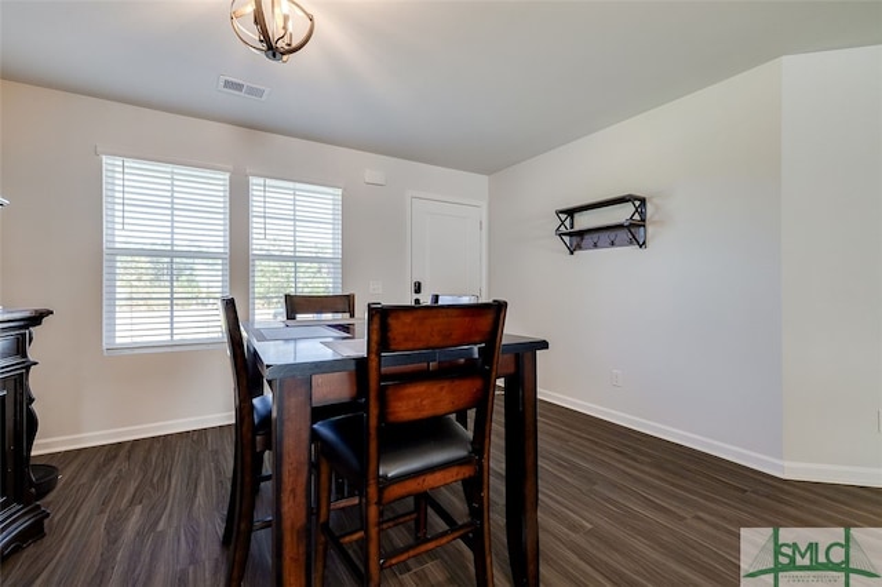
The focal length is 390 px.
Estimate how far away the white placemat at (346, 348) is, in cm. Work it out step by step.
Edge pixels: (320, 342), (366, 342)
Real span ≈ 15.1 cm
Span in pixels = 366 - 320 = 46 px
Distance from the camera = focal length × real span / span in pixels = 390 × 15.1 / 46 = 128.0 cm
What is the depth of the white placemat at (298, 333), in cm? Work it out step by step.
Edge pixels: (261, 335), (347, 333)
Real span ≈ 37.6 cm
Span in pixels = √((347 - 261)² + (335 - 333)²) = 86 px
Distance from the camera = focal length × real span / span in pixels = 390 × 37.6 / 86 = 170.5 cm
